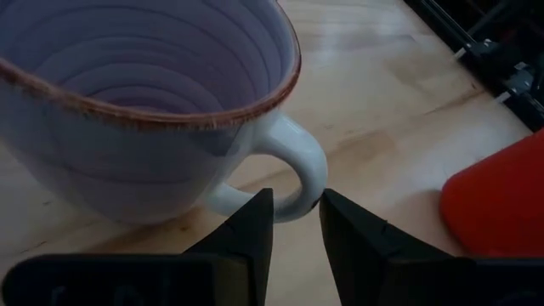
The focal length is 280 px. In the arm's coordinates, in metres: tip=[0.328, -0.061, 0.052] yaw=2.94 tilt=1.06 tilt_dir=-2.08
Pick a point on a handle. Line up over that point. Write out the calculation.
Handle: pixel (287, 143)
Going straight down, the gripper lands at: (299, 203)
Error right in the image ≈ -0.019 m
Error up in the image ≈ 0.007 m
Image right, in the arm's axes = (cos(yaw), sin(yaw)) = (cos(2.94), sin(2.94)) = (-0.980, 0.200)
Image up, in the arm's axes = (-sin(yaw), cos(yaw)) = (-0.200, -0.980)
Move = error right × image right + error up × image up = -0.019 × (-0.980, 0.200) + 0.007 × (-0.200, -0.980) = (0.017, -0.011) m
Target = tip + move = (0.328, -0.061) + (0.017, -0.011) = (0.345, -0.072) m
Distance to move = √(0.017² + (-0.011)²) = 0.02025 m
Already lined up (within 0.02 m)? 0.02025 ≥ 0.02, so no
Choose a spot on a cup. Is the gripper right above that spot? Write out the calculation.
Cup: pixel (148, 83)
Going straight down, the gripper lands at: (299, 203)
Error right in the image ≈ -0.068 m
Error up in the image ≈ 0.055 m
Image right, in the arm's axes = (cos(yaw), sin(yaw)) = (cos(2.94), sin(2.94)) = (-0.980, 0.200)
Image up, in the arm's axes = (-sin(yaw), cos(yaw)) = (-0.200, -0.980)
Move = error right × image right + error up × image up = -0.068 × (-0.980, 0.200) + 0.055 × (-0.200, -0.980) = (0.056, -0.068) m
Target = tip + move = (0.328, -0.061) + (0.056, -0.068) = (0.384, -0.129) m
Distance to move = √(0.056² + (-0.068)²) = 0.088 m
Lined up (within 0.02 m)? 0.088 ≥ 0.02, so no
